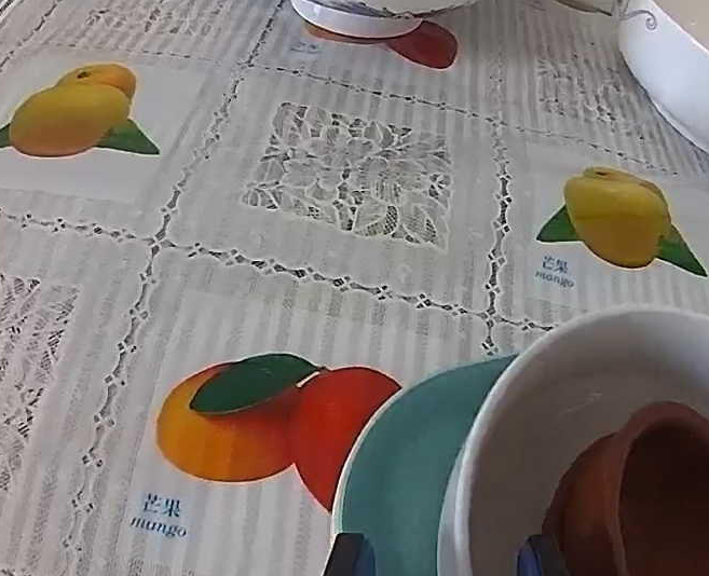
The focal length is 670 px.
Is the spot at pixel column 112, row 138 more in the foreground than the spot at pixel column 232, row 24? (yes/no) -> Yes.
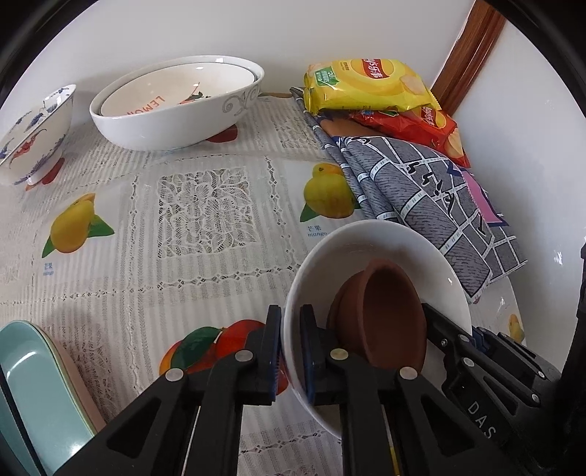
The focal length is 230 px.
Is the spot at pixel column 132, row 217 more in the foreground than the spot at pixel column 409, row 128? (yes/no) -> Yes.
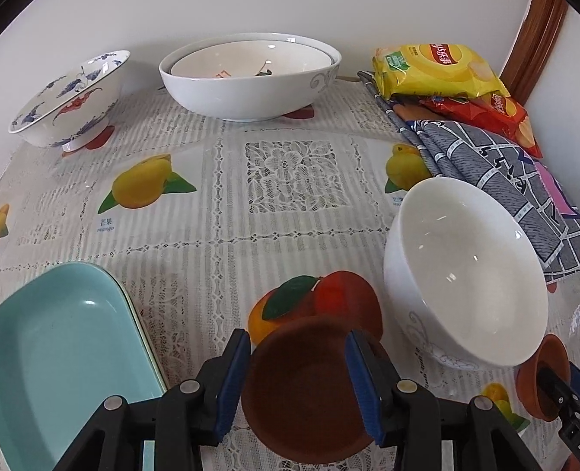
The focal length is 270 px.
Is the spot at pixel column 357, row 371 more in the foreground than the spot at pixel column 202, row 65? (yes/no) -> Yes.
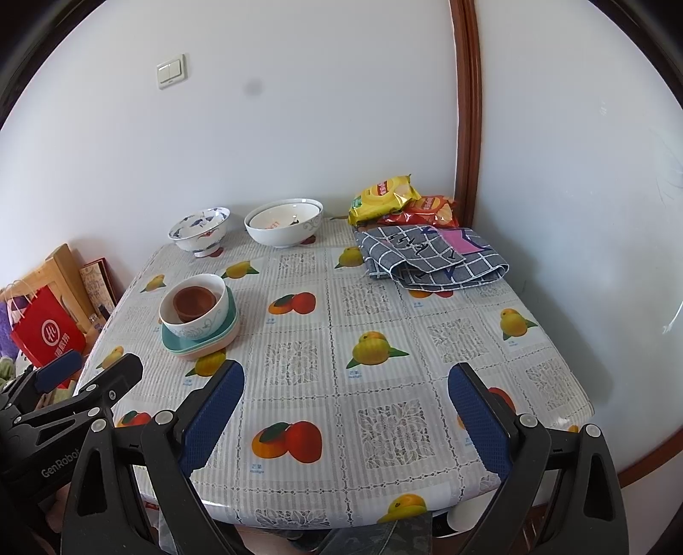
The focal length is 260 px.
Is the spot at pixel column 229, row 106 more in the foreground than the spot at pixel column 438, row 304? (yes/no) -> No.
